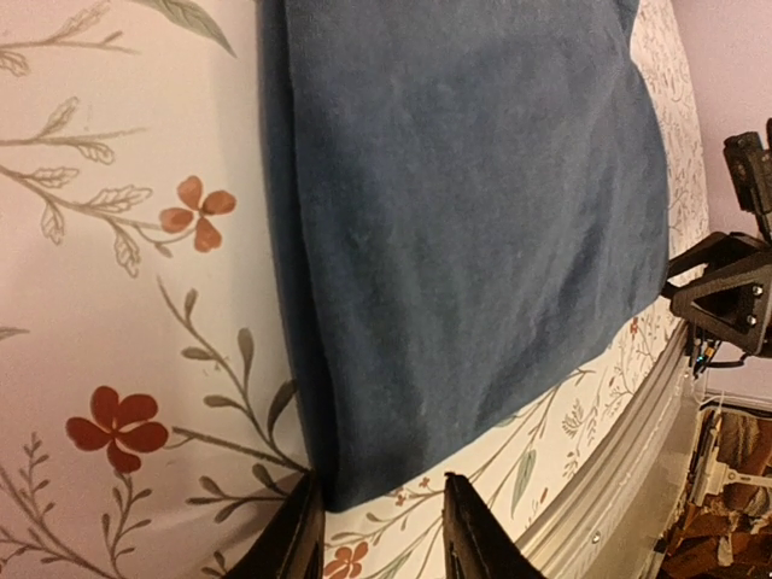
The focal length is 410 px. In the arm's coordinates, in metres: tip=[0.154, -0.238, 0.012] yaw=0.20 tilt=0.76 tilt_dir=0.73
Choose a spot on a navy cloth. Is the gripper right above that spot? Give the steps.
Navy cloth: pixel (471, 196)
Spot straight below the gripper: (362, 477)
Offset right in the picture ≈ 0.041 m
Offset up in the picture ≈ 0.075 m
Picture right, in the arm's axes = (cos(yaw), sin(yaw)) = (cos(0.20), sin(0.20)) = (0.980, 0.199)
Picture up, in the arm's axes = (-sin(yaw), cos(yaw)) = (-0.199, 0.980)
Move = offset right × picture right + offset up × picture up = 0.041 × (0.980, 0.199) + 0.075 × (-0.199, 0.980) = (0.025, 0.082) m
Goal = tip + move = (0.154, -0.238) + (0.025, 0.082) = (0.179, -0.156) m
Length of the move = √(0.025² + 0.082²) = 0.086 m
Lined up (within 0.02 m)? 0.086 ≥ 0.02, so no
